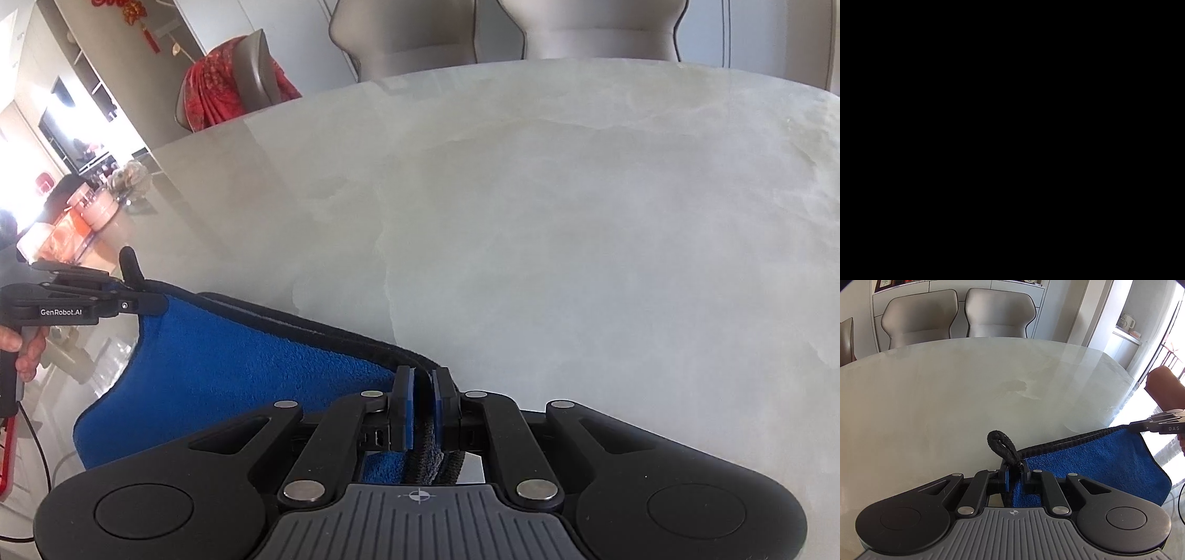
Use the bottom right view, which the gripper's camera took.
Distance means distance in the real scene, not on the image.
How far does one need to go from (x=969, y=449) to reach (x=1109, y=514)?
0.17 m

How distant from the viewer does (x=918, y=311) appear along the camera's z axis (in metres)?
0.60

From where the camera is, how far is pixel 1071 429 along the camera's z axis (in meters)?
0.25

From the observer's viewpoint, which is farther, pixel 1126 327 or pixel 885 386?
pixel 1126 327

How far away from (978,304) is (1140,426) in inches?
37.92

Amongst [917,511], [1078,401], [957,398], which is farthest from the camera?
[1078,401]

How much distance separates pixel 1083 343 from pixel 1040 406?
4.206 ft

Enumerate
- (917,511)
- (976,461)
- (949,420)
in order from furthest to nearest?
(949,420) > (976,461) > (917,511)

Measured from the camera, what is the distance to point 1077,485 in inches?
3.16

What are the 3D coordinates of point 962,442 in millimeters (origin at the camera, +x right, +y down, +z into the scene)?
(-66, 21, 201)

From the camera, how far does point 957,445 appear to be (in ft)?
0.65

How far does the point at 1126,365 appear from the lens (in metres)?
1.79

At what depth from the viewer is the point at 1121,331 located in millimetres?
1269

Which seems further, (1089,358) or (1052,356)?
(1089,358)

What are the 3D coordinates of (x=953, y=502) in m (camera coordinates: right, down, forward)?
(-0.030, 0.038, 0.070)

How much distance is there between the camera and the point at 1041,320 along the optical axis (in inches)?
43.61

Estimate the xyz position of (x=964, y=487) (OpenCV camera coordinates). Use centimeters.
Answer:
(-2.9, 3.7, 8.7)

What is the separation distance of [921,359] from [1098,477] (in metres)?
0.42

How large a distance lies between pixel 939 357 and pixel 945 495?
13.69 inches

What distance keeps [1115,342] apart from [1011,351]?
173.0 cm

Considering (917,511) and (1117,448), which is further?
(1117,448)

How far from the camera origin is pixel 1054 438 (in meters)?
0.23

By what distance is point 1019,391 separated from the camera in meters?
0.29
